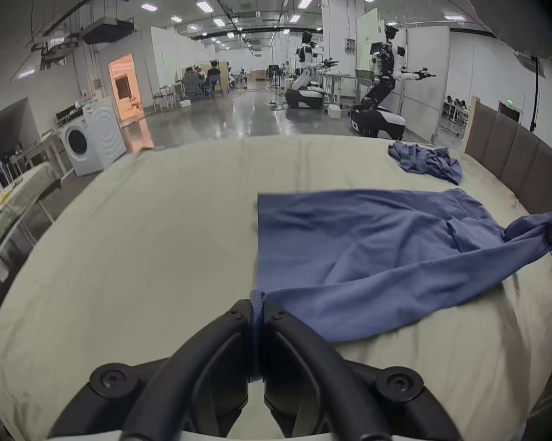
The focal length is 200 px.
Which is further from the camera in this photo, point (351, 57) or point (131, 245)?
point (351, 57)

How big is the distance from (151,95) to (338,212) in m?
7.393

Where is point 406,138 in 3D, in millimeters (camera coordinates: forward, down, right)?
(2353, -1172, 1932)

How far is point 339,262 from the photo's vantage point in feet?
0.889

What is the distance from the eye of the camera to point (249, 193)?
1.456 ft

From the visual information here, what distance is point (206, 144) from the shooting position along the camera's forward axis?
0.730 m

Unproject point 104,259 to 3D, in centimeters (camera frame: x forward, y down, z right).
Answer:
(28.4, 7.8, -33.0)

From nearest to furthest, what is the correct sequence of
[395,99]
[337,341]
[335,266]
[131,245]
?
1. [337,341]
2. [335,266]
3. [131,245]
4. [395,99]

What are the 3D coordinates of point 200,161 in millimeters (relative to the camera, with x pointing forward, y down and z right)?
(590, -190, -242)

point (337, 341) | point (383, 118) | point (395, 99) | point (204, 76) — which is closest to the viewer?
point (337, 341)

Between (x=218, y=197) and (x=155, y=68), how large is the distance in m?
7.157

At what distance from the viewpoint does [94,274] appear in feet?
0.830

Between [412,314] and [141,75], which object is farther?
[141,75]

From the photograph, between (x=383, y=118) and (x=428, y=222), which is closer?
(x=428, y=222)

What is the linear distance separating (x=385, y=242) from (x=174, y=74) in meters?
7.925

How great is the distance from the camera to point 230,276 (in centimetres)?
27.7

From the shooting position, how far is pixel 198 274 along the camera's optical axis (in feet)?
0.914

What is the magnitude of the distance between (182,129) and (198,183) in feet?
10.121

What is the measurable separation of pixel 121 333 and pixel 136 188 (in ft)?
1.445

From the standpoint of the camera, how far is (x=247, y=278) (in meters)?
0.276

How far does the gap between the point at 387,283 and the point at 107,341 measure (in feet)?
1.290

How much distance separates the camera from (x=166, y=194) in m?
0.449

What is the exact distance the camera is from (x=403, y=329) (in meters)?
0.207
